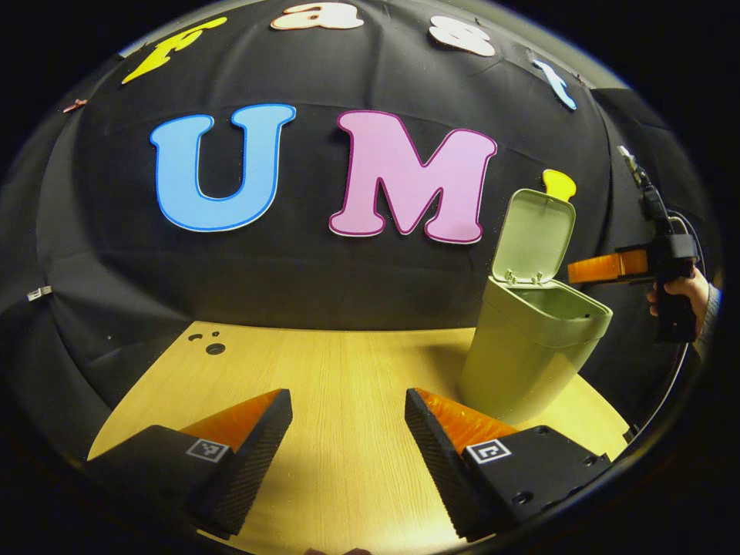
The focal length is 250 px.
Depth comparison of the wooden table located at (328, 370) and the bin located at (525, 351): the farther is the wooden table.
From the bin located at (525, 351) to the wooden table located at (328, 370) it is 38.9 centimetres.
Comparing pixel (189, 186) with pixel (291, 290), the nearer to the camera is pixel (189, 186).
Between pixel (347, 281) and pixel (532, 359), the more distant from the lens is pixel (347, 281).
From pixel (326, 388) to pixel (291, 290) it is 26.2 centimetres.
